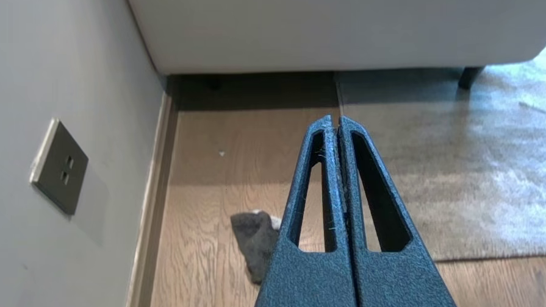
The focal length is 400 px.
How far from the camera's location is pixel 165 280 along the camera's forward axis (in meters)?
0.76

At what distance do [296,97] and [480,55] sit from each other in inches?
16.93

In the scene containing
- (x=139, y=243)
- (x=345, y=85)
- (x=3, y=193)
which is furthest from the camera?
(x=345, y=85)

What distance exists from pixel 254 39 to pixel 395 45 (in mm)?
287

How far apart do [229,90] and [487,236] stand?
26.80 inches

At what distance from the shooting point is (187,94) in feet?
3.34

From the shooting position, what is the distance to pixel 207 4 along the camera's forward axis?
27.94 inches

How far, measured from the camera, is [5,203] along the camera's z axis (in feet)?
1.27

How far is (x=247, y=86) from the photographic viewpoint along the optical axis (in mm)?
1029

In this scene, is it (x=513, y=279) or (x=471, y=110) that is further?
(x=471, y=110)

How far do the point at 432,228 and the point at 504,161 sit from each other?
0.26 metres

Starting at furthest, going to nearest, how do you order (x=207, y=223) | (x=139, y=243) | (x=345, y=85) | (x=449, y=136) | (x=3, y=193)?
(x=345, y=85)
(x=449, y=136)
(x=207, y=223)
(x=139, y=243)
(x=3, y=193)

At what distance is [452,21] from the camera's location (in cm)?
74.7

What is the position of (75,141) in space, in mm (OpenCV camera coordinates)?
(-244, -15, 514)

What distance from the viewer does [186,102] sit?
3.299 ft

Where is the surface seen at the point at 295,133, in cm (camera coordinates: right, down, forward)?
(5.5, -4.8, 94.0)

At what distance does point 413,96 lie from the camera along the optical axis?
983mm

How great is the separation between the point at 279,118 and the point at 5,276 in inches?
26.26

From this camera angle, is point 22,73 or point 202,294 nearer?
point 22,73

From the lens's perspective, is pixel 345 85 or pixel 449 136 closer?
pixel 449 136

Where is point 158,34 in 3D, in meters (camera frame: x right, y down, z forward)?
(-0.213, -0.224, 0.763)

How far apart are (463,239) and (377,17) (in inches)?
18.50

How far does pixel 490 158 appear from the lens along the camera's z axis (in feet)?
2.87
